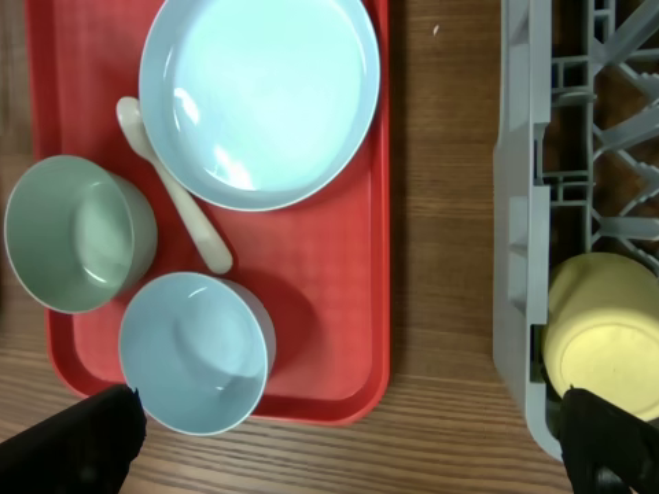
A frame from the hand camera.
(1) The surface at (195, 316) closer than the surface at (581, 155)? Write 1 for yes and 0 for no.
Solution: 0
(2) The surface at (17, 253) and the surface at (552, 51): which of them is farther from the lens?
Solution: the surface at (17, 253)
(3) Which has more distance from the camera: the surface at (526, 459) or the surface at (102, 206)?
Solution: the surface at (102, 206)
(4) Quick one: depth of the surface at (569, 174)? No need to be exact.
Solution: 27 cm
(5) What distance is there between the surface at (581, 155) and the surface at (17, 253)? No need to be exact.
Solution: 42 cm
